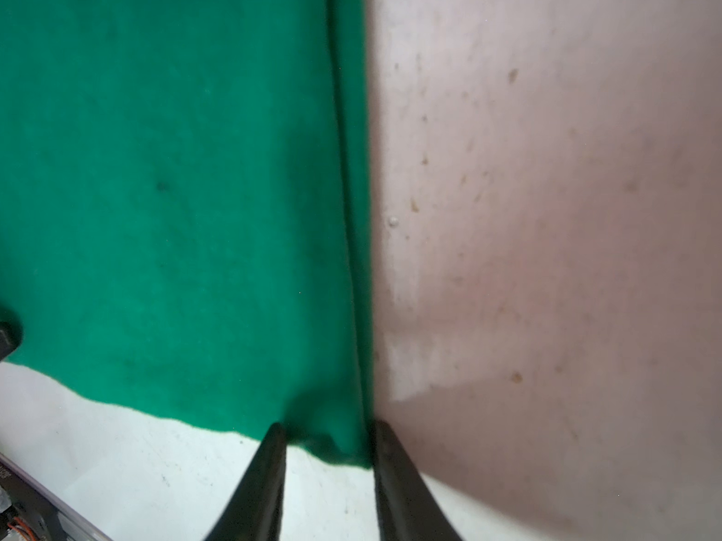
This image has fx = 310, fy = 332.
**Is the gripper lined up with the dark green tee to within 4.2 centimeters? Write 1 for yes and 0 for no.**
0

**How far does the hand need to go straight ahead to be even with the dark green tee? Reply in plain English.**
Approx. 3.0 centimeters.

